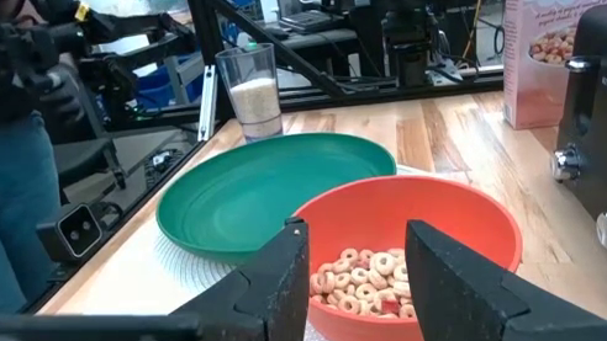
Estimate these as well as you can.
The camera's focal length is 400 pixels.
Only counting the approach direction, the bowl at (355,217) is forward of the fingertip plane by 190 millimetres.
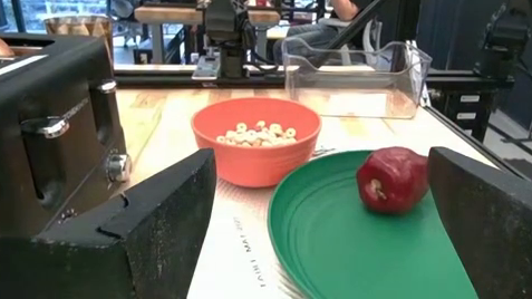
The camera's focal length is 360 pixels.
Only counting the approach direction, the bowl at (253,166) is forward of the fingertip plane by 226 millimetres.
